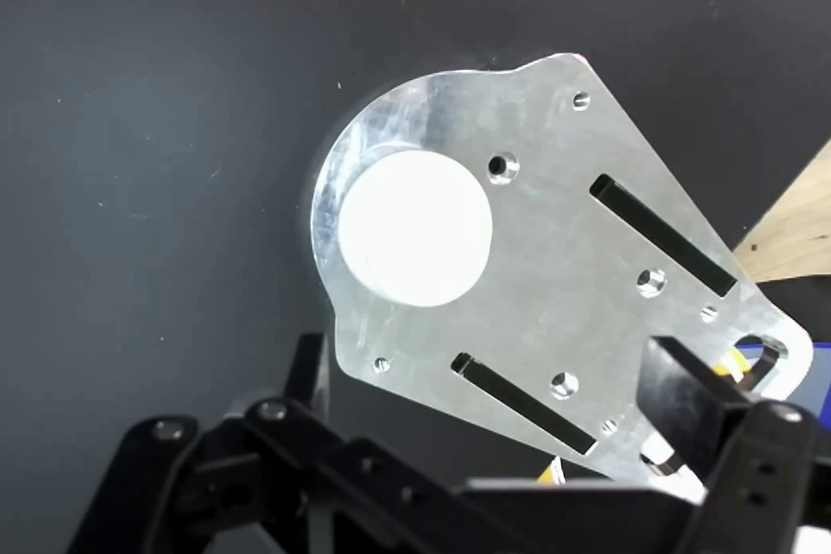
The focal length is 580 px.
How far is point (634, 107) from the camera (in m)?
0.29
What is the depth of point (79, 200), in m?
0.29
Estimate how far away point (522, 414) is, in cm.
31.9
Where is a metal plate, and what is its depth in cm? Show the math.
Location: (553, 316)
Endpoints: (399, 394), (671, 174)
Size in pixels = √((671 - 399)² + (394 - 174)²) = 350 px
Actual size ≈ 17.5 cm
Distance from the camera = focal length · actual size / size in pixels = 580 · 17.5 / 350 = 29.0 cm
